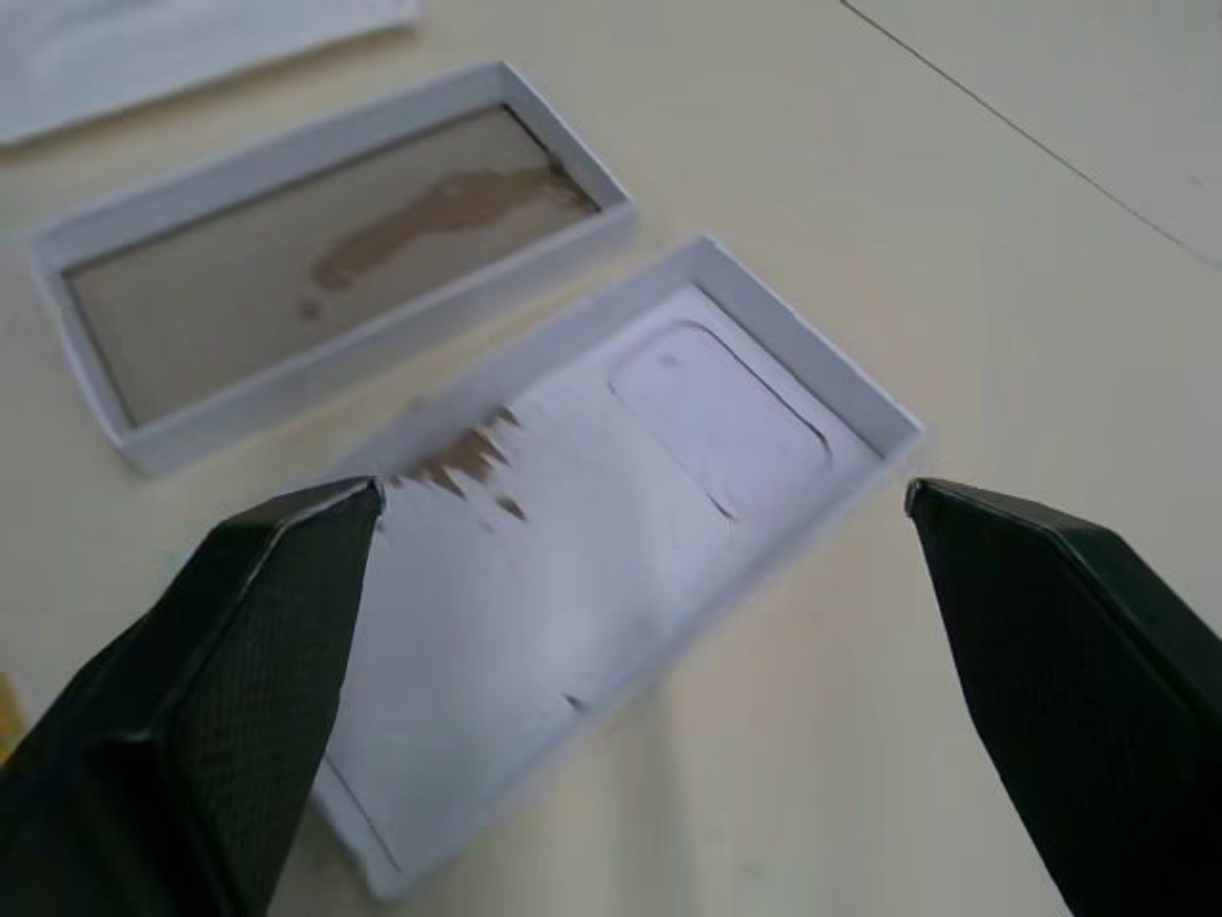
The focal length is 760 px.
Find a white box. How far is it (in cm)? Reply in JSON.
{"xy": [159, 444], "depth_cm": 21.7}
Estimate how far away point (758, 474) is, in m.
0.230
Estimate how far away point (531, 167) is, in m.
0.289
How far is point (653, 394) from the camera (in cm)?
24.4
